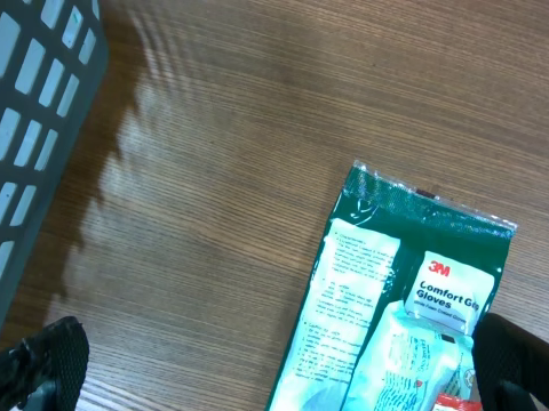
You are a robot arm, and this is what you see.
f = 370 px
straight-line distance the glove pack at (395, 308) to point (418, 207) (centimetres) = 8
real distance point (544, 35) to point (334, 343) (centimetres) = 30
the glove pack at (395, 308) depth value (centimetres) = 27
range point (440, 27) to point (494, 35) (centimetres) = 4
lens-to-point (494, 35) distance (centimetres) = 29
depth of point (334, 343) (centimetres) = 26
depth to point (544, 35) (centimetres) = 30
